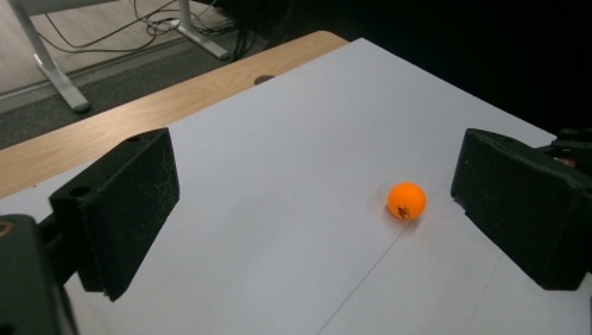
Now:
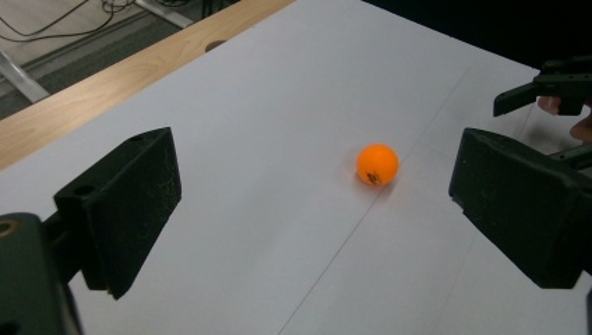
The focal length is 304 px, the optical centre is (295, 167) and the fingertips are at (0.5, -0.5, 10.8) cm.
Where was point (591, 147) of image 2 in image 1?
out of view
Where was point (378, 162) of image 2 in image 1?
[409, 198]
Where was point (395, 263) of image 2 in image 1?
[420, 289]
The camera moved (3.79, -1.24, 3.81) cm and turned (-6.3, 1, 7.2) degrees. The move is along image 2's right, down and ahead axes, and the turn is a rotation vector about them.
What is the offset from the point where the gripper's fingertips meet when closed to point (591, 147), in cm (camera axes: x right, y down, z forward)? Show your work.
In image 1: out of view, so can't triangulate
Depth ≈ 24.1 cm
Right of the camera = (x − centre x) × depth / focal length = (591 − 295) × 24.1 / 304 = 23.5 cm
Down from the camera = (y − centre y) × depth / focal length = (147 − 167) × 24.1 / 304 = -1.6 cm
Offset = (right, down, depth) − fingertips = (23.5, -1.6, 24.1) − (0.5, -0.5, 10.8) = (23.0, -1.1, 13.3) cm
Between the fingers? no
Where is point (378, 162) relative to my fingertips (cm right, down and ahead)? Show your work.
In image 1: (409, 198)
Lens distortion: small
With the camera's turn undone = (409, 198) rotated by (6.3, -1, -7.2) degrees = (404, 150)
Shift in x = 404 − 378 = 26 px
Pixels from centre = 404 − 295 = 109 px
Depth = (focal length × move right − pixels from centre × move ahead) / shift = (304 × 3.79 − 109 × 3.81) / 26 = (1152.16 − 415.29) / 26 = 736.87 / 26 = 28.3 cm
Right of the camera = (x − centre x) × depth / focal length = (378 − 295) × 28.3 / 304 = 7.7 cm
Down from the camera = (y − centre y) × depth / focal length = (162 − 167) × 28.3 / 304 = -0.5 cm
Offset = (right, down, depth) − fingertips = (7.7, -0.5, 28.3) − (0.5, -0.5, 10.8) = (7.2, 0.0, 17.5) cm
Between the fingers? no
